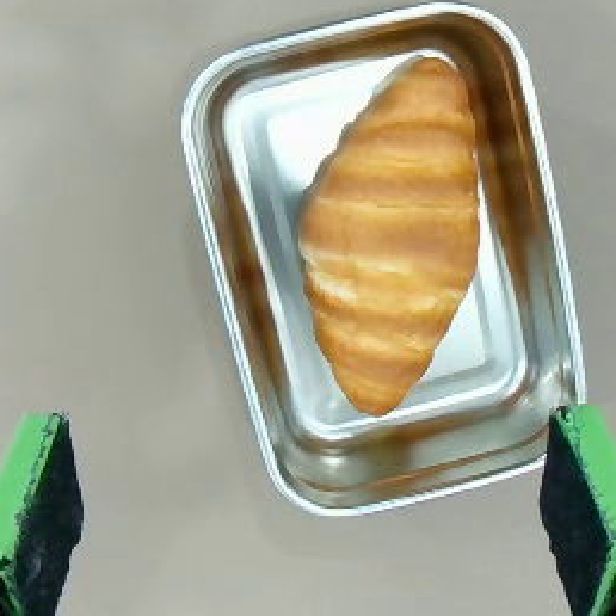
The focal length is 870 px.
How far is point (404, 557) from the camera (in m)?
0.38
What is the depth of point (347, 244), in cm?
32.2
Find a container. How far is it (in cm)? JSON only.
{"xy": [268, 111], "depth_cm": 35.5}
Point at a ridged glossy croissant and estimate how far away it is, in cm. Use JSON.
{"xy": [390, 213], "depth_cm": 32.0}
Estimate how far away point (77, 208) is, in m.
0.36
